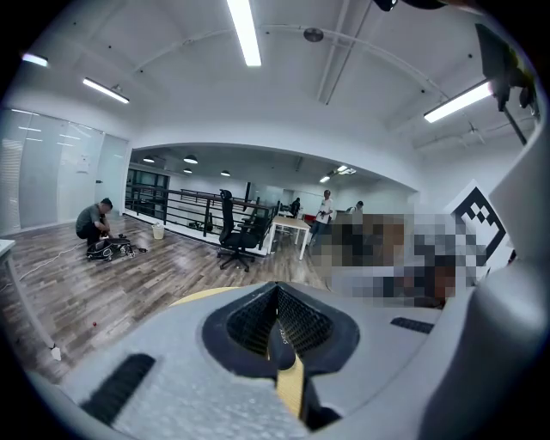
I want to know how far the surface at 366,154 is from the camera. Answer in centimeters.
Around 220.7 cm
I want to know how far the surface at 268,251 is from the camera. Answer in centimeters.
Around 269.7 cm
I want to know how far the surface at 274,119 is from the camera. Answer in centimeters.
Around 227.0 cm
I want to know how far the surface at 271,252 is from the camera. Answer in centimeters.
Around 284.0 cm
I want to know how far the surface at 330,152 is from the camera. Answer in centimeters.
Around 227.8 cm
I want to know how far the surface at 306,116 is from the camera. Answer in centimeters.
Around 220.4 cm
